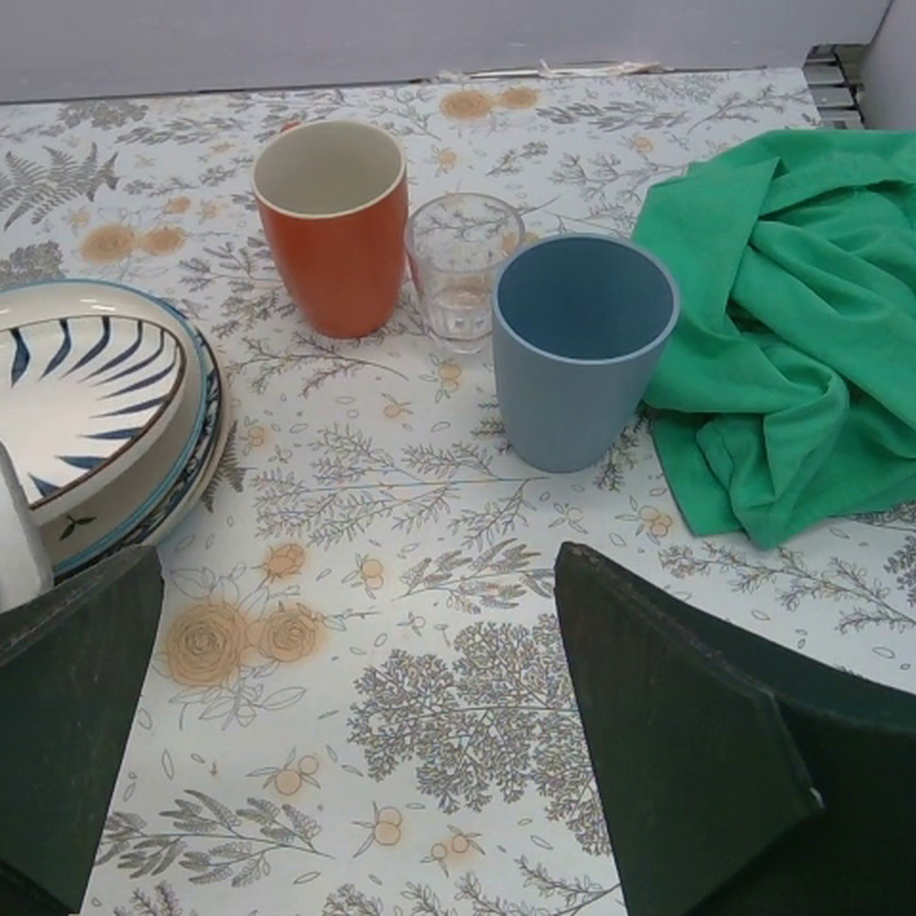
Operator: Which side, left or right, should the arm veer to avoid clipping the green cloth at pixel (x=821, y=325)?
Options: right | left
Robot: left
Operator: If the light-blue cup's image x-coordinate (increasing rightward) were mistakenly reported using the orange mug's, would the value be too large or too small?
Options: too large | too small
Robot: too small
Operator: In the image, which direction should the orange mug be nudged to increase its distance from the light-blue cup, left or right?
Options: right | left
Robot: left
